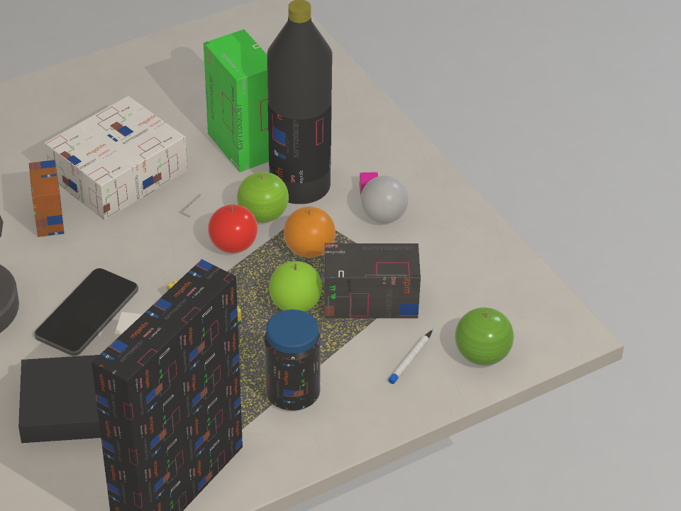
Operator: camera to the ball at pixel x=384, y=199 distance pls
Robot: 2.40 m
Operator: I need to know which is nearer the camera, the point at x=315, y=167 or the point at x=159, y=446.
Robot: The point at x=159, y=446
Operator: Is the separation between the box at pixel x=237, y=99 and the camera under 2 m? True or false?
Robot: False
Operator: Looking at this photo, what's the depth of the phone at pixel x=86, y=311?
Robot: 2.30 m
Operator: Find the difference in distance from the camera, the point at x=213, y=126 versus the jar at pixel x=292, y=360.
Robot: 0.42 m
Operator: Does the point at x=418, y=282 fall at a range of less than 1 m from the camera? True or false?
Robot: False
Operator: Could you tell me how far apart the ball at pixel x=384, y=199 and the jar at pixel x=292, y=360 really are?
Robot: 0.36 m
